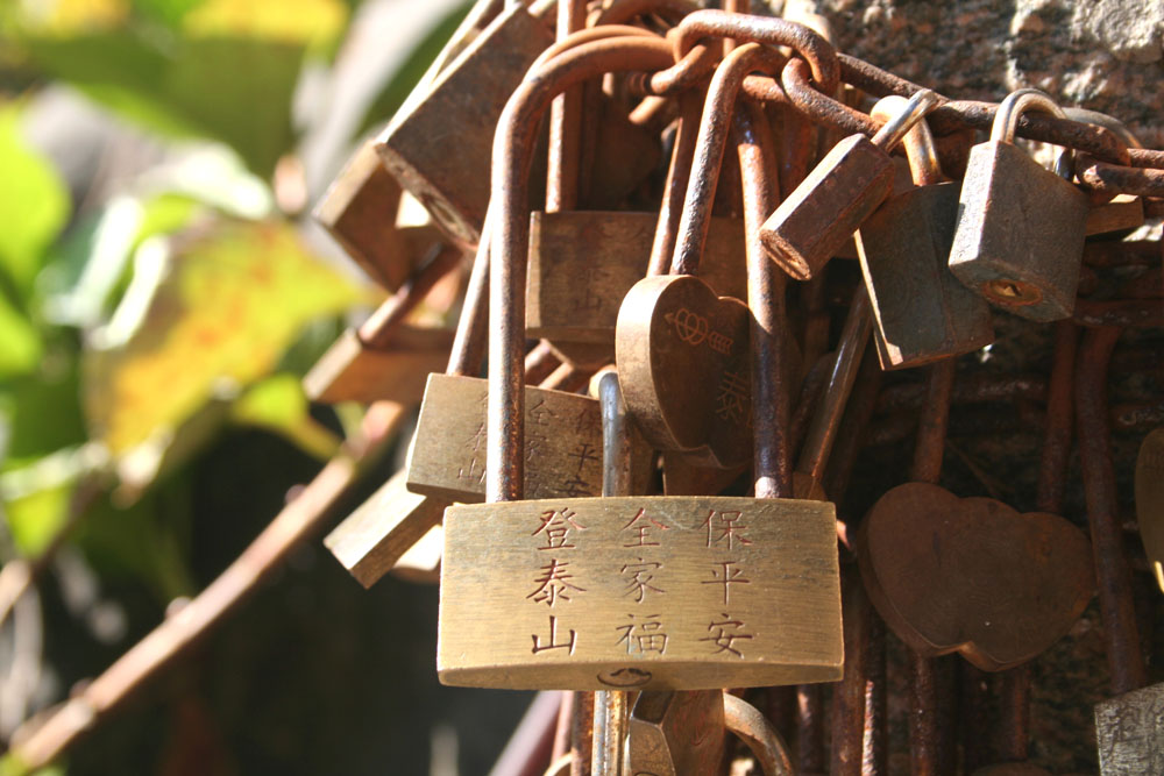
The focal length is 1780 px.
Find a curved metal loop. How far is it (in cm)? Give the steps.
Location: (517, 239)
Endpoints: (485, 497), (576, 47)
Span in the image = sqrt((576 - 485)^2 + (497 - 47)^2) = 459 px
True span: about 7.3 cm
Distance from the camera = focal length * true span / span in the image = 1780 * 7.3 / 459 = 28.3 cm
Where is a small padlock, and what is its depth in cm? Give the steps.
Location: (917, 264)
Endpoints: (899, 97), (927, 362)
Span in the image = sqrt((927 - 899)^2 + (362 - 97)^2) = 266 px
True span: about 4.1 cm
Distance from the camera = focal length * true span / span in the image = 1780 * 4.1 / 266 = 27.4 cm
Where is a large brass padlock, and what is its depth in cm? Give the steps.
Location: (629, 543)
Endpoints: (508, 106), (680, 688)
Span in the image = sqrt((680 - 508)^2 + (688 - 106)^2) = 607 px
True span: about 8.5 cm
Distance from the camera = focal length * true span / span in the image = 1780 * 8.5 / 607 = 24.9 cm
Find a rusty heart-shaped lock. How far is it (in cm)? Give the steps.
Location: (973, 574)
Endpoints: (857, 543), (1085, 604)
Span in the image = sqrt((1085 - 857)^2 + (604 - 543)^2) = 236 px
True span: about 3.7 cm
Distance from the camera = focal length * true span / span in the image = 1780 * 3.7 / 236 = 27.9 cm
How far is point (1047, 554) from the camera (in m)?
0.286
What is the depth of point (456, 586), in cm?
25.1
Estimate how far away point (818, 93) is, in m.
0.277
